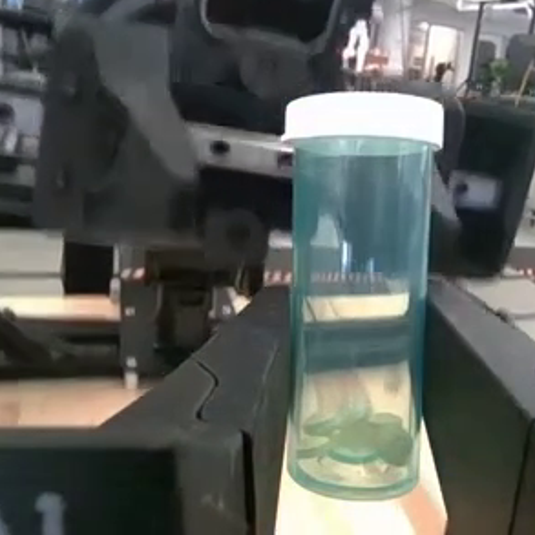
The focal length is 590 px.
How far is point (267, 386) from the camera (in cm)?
7.3
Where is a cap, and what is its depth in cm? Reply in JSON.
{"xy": [397, 115], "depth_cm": 9.3}
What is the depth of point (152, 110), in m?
0.145
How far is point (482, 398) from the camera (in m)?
0.072
